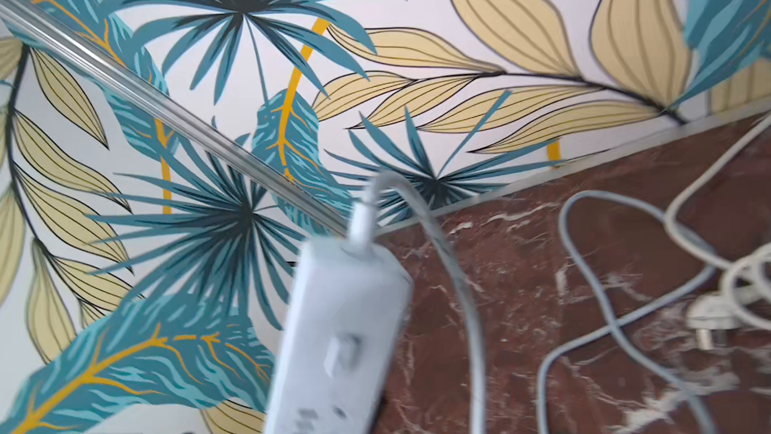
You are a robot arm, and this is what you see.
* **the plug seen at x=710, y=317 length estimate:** 5 cm.
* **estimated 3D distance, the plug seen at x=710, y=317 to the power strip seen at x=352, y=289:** 37 cm.
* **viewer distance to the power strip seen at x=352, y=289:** 14 cm.
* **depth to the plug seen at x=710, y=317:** 33 cm.
